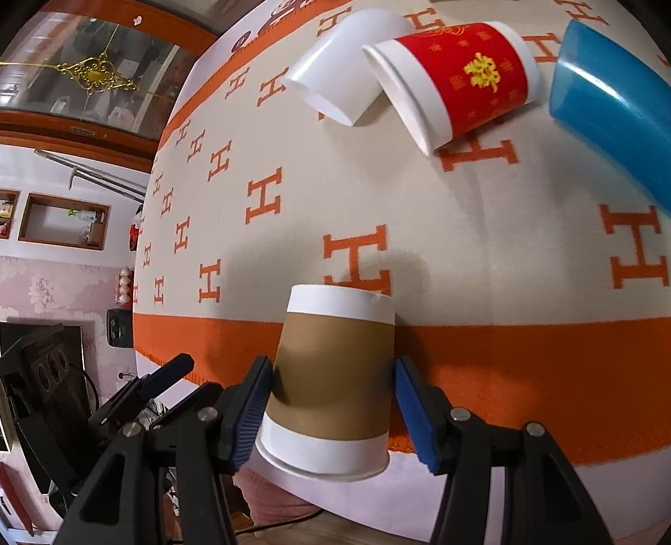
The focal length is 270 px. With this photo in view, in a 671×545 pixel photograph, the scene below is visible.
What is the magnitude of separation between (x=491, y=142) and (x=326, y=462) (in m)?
0.18

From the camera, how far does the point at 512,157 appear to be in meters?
0.12

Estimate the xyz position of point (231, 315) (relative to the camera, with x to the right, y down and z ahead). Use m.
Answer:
(-0.094, 0.038, 0.232)

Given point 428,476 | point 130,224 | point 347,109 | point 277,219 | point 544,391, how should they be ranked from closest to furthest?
point 544,391, point 428,476, point 347,109, point 277,219, point 130,224

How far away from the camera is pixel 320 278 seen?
0.587 ft

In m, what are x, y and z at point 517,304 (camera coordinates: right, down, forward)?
(0.088, 0.014, 0.110)

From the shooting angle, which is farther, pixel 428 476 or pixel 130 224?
pixel 130 224

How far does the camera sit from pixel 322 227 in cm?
18.3

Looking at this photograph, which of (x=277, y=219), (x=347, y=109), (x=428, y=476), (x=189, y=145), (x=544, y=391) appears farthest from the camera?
(x=189, y=145)

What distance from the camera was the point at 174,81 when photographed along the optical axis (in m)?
0.72

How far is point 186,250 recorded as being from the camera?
0.998 feet

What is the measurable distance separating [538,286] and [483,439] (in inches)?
3.26

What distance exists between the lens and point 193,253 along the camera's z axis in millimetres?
291

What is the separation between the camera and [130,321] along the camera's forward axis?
3.778 ft

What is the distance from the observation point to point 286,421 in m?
0.10

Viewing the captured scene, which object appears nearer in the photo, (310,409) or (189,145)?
(310,409)

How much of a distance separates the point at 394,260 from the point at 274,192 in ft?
0.40

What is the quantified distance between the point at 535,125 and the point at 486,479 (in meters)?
0.17

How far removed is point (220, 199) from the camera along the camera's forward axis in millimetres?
270

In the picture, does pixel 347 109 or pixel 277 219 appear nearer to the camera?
pixel 347 109

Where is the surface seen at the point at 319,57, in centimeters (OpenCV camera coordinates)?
(-1.0, -13.7, 13.2)

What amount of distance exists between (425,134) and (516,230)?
65 millimetres

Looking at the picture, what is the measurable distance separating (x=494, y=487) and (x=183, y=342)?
34.0 centimetres
